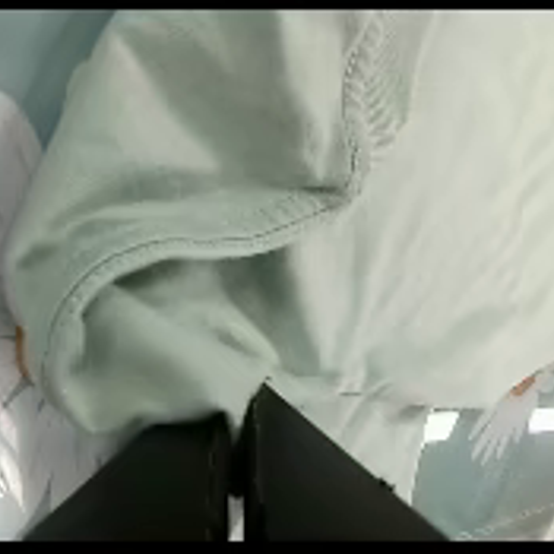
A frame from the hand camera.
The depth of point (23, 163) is 0.155m.
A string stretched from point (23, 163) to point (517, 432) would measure 0.375m.
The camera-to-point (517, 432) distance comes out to 0.455m.
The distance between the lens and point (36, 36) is 0.148m.
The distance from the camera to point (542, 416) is 0.479m.
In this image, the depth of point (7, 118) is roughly 0.149m.
